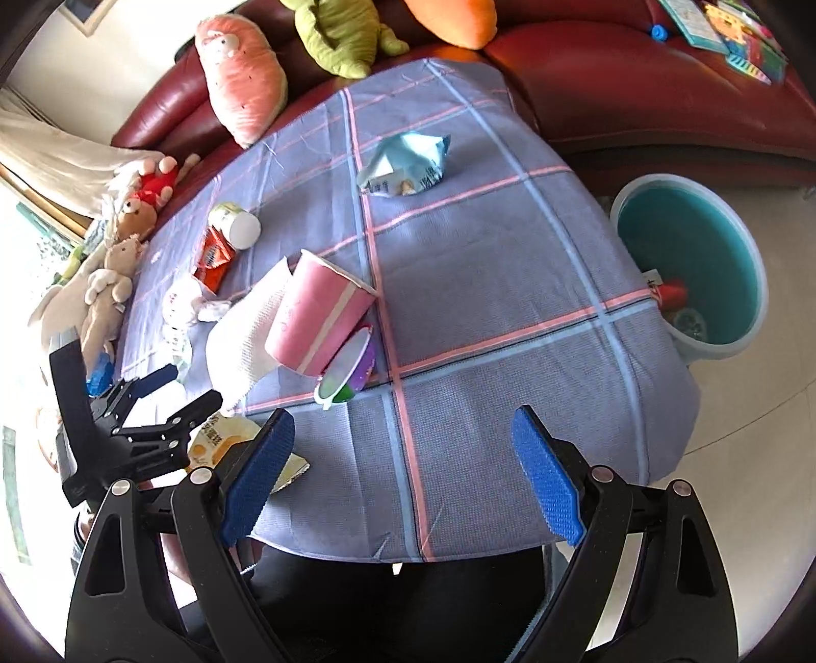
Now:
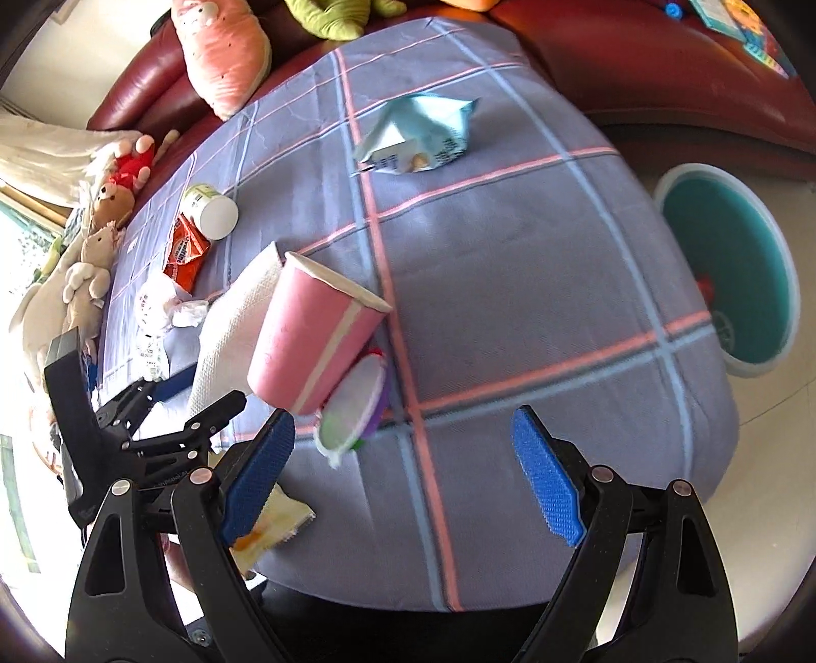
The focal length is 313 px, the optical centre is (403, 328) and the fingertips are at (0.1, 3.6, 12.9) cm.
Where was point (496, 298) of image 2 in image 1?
[460, 286]
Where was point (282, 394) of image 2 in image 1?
[292, 357]
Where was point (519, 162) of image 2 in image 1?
[485, 184]
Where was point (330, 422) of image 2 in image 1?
[328, 384]
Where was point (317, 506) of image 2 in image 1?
[312, 459]
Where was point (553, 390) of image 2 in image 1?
[505, 354]
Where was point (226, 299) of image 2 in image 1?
[246, 300]
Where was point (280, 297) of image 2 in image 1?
[294, 281]
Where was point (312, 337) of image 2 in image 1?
[318, 310]
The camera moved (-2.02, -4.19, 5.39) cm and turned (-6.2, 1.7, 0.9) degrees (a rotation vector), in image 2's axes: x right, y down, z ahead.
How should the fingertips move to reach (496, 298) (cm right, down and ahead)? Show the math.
Same point in image 1: (460, 286)
Lens distortion: small
With the camera's turn undone = (460, 286) rotated by (6.2, -1.7, -0.9) degrees = (451, 250)
Disparity in y = 250 − 298 = -48 px
Pixels from centre = 250 − 328 = -78 px
Depth = (focal length × move down − pixels from centre × move ahead) / disparity = (313 × (-4.19) − (-78) × 5.39) / (-48) = (-1311.47 − (-420.42)) / (-48) = -891.05 / (-48) = 18.6 cm
Right of the camera ≈ 5.7 cm
Down from the camera ≈ -1.8 cm
From the fingertips = (right, down, depth) − fingertips = (5.7, -1.8, 18.6) − (0.1, 3.6, 12.9) = (5.6, -5.4, 5.7) cm
Between the fingers? no
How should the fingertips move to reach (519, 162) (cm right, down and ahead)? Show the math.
Same point in image 1: (485, 184)
Lens distortion: too large to triangulate
Depth by eye ≈ 20.6 cm
Right of the camera ≈ 8.9 cm
Down from the camera ≈ -12.8 cm
From the fingertips = (right, down, depth) − fingertips = (8.9, -12.8, 20.6) − (0.1, 3.6, 12.9) = (8.8, -16.4, 7.7) cm
Between the fingers? no
